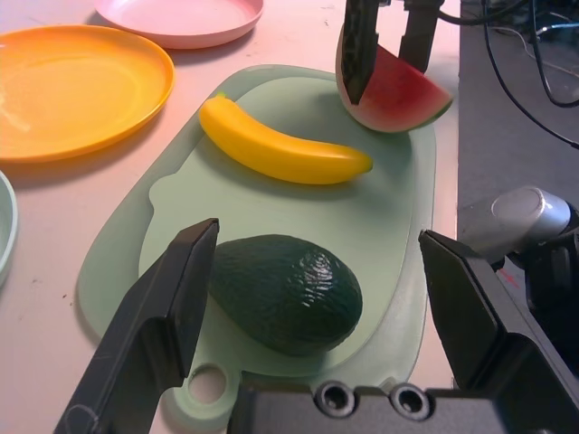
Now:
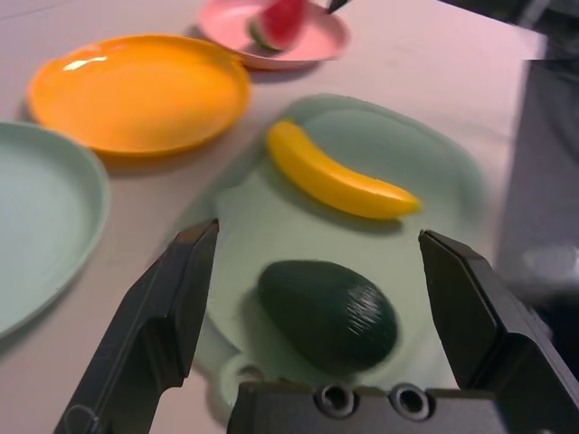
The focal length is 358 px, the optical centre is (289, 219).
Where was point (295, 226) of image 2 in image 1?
[242, 206]
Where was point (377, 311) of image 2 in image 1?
[332, 277]
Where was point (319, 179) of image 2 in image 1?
[260, 152]
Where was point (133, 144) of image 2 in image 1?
[49, 145]
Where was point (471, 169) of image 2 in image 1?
hidden
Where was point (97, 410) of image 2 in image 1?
on the gripper
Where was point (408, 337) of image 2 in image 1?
[375, 300]
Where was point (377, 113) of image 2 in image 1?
[315, 77]
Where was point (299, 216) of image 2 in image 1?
[246, 194]
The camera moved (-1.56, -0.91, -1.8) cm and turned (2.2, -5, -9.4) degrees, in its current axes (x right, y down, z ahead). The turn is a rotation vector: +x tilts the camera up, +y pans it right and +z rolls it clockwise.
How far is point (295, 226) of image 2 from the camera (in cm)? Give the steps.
In image 1: (242, 206)
Lens distortion: small
Corrected for the turn = (242, 206) rotated by (-2.2, 5, 9.4) degrees = (275, 215)
Parallax in x = 275 - 295 = -20 px
Pixels from centre = 275 - 289 = -14 px
Depth = (focal length * move right - pixels from centre * move ahead) / parallax = (358 * (-1.56) - (-14) * (-1.8)) / (-20) = (-558.48 - 25.2) / (-20) = -583.68 / (-20) = 29.2 cm
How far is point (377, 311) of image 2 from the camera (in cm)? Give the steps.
In image 1: (332, 277)
Lens distortion: small
Corrected for the turn = (332, 277) rotated by (-2.2, 5, 9.4) degrees = (353, 301)
Parallax in x = 353 - 377 = -24 px
Pixels from centre = 353 - 289 = 64 px
Depth = (focal length * move right - pixels from centre * move ahead) / parallax = (358 * (-1.56) - 64 * (-1.8)) / (-24) = (-558.48 - (-115.2)) / (-24) = -443.28 / (-24) = 18.5 cm
